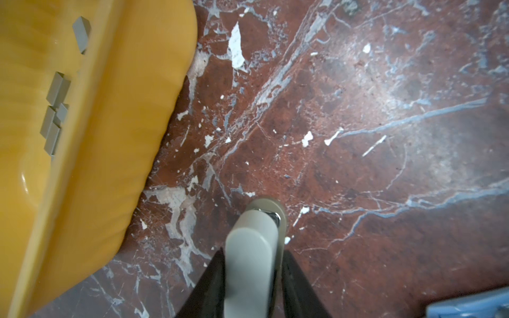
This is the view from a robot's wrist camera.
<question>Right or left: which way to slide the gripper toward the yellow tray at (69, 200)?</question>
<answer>Left.</answer>
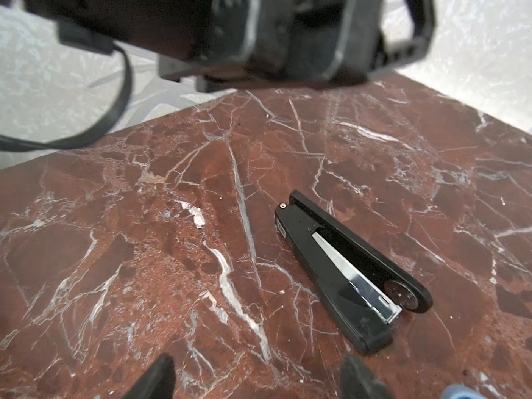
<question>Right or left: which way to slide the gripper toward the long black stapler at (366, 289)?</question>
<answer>Right.</answer>
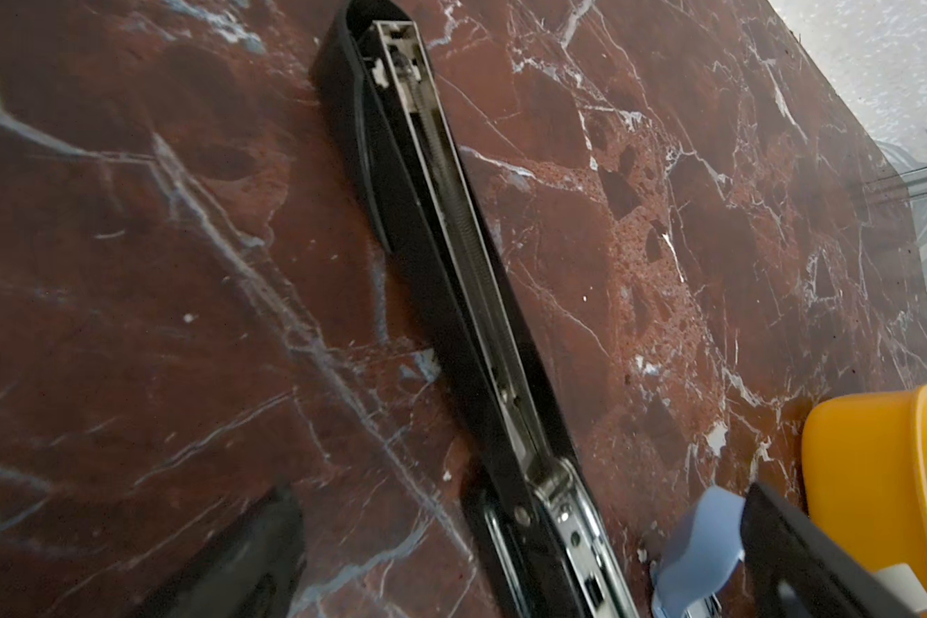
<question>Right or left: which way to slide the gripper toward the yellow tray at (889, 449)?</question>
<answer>Right.</answer>
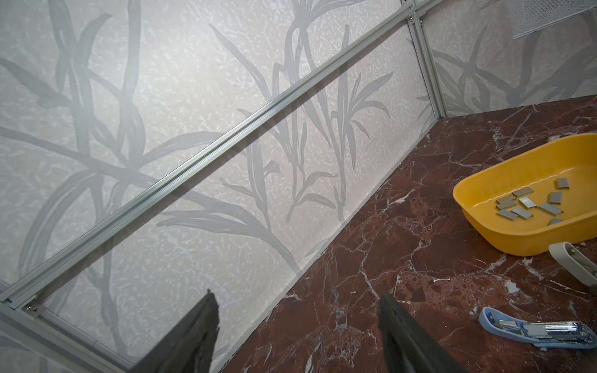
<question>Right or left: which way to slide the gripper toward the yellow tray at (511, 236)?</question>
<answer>Right.</answer>
